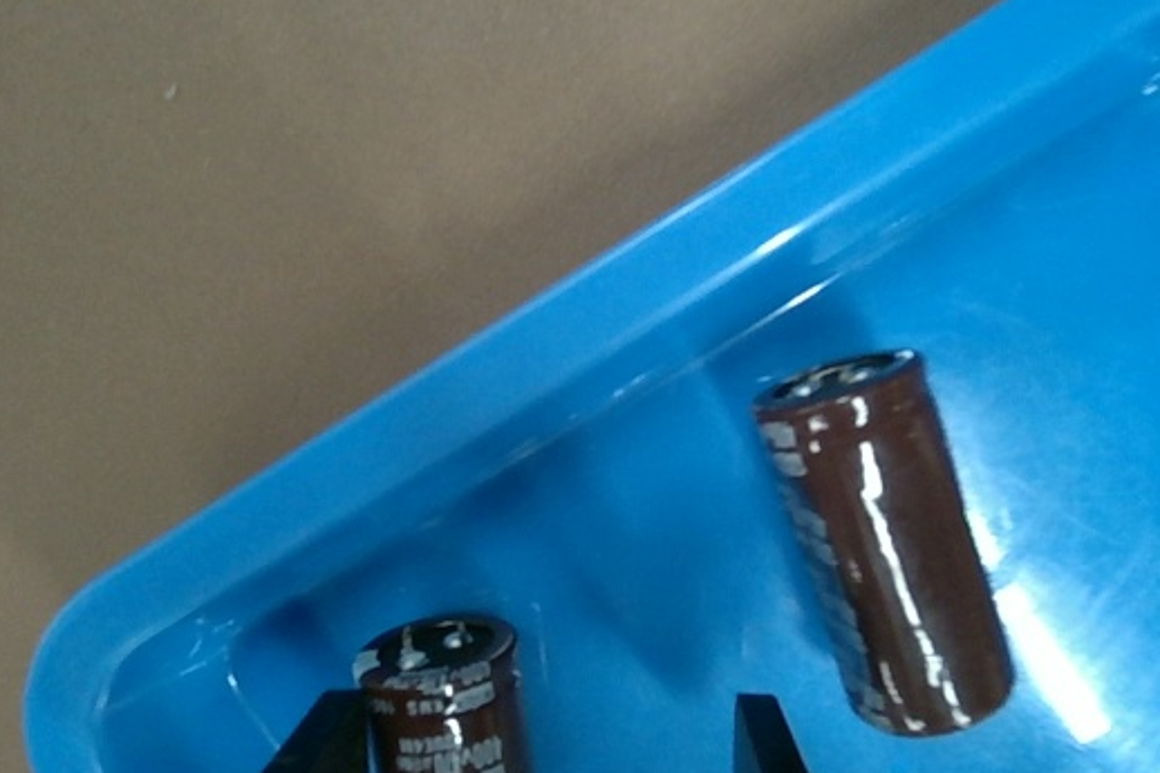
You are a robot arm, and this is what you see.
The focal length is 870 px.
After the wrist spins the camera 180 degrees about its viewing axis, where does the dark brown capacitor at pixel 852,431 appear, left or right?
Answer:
left
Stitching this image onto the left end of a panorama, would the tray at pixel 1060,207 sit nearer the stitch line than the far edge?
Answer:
yes
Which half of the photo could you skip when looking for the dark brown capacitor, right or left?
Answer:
left
